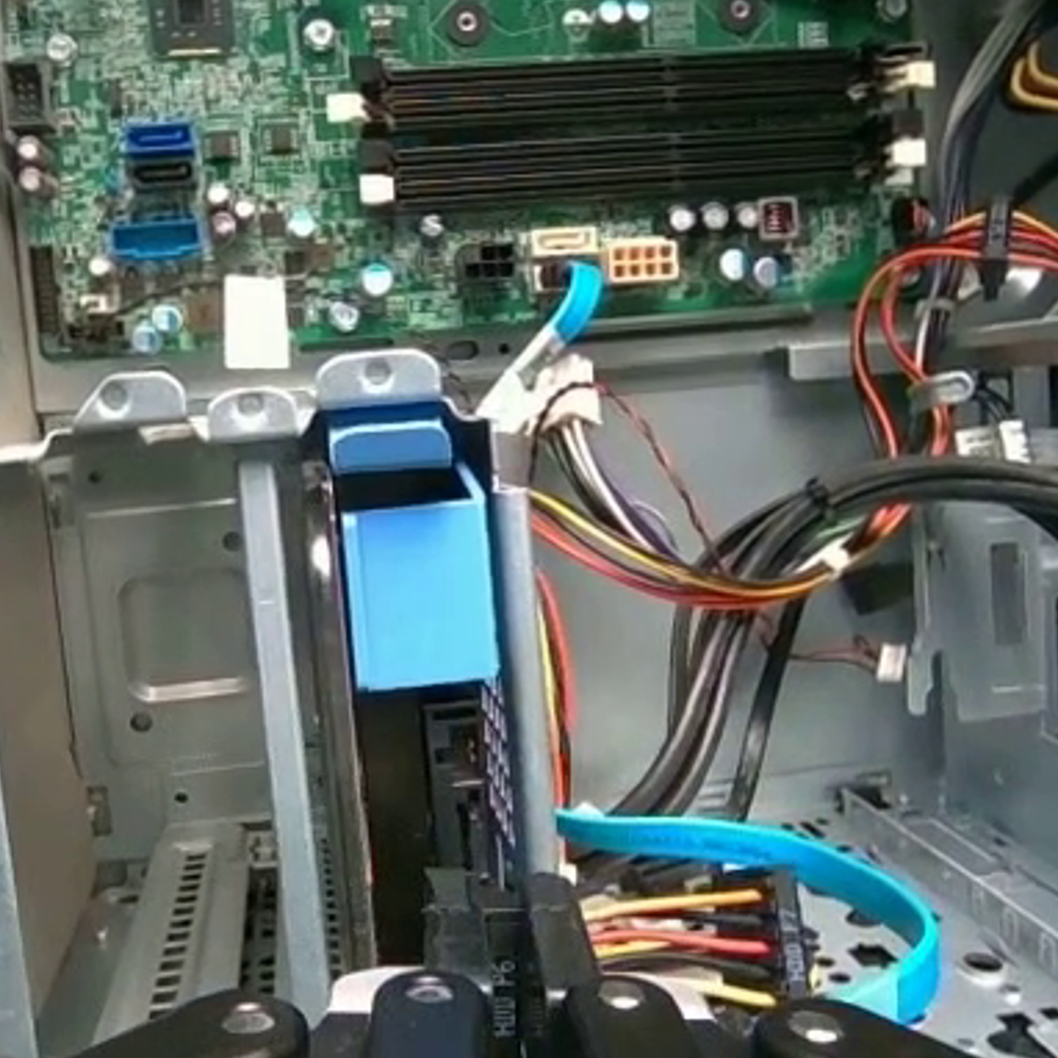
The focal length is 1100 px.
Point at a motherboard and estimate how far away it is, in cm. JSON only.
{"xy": [350, 78], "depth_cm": 29.3}
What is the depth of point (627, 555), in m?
0.261
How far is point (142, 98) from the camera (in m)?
0.289
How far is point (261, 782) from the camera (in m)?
0.321
